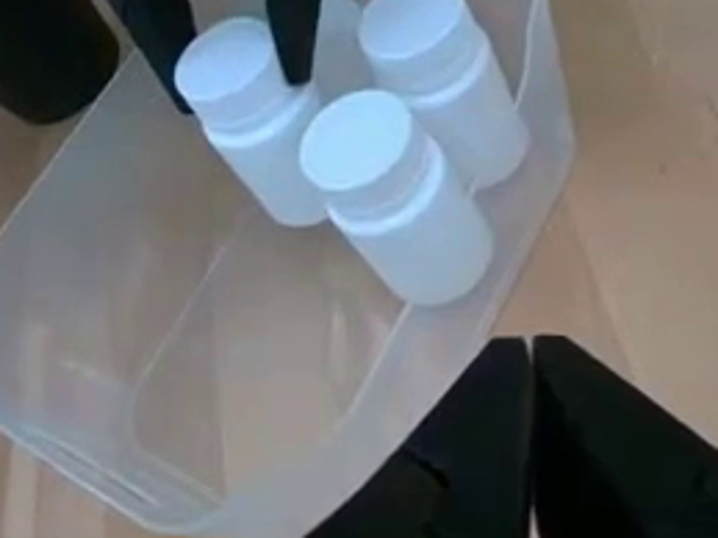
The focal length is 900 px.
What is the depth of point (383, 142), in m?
0.257
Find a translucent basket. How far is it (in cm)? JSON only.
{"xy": [176, 339], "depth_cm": 34.3}
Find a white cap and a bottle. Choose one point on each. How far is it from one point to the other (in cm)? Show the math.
White cap: pixel (422, 37), depth ~ 27.5 cm
Bottle: pixel (403, 212), depth ~ 26.5 cm
Offset across the image ~ 5.4 cm
Depth offset = 27.5 - 26.5 = 1.0 cm
Distance = sqrt(offset across the image**2 + depth offset**2) = sqrt(5.4**2 + 1.0**2) = 5.5 cm
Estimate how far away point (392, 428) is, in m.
0.288
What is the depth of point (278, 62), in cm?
28.2
